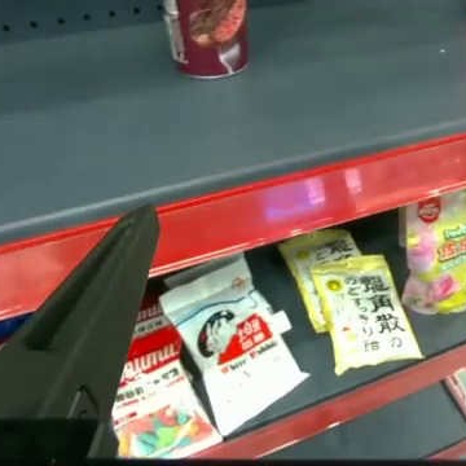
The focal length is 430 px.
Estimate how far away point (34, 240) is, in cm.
23.3
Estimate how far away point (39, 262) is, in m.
0.236
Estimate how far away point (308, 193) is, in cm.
27.4
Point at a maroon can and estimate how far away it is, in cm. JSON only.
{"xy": [206, 23], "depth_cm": 32.5}
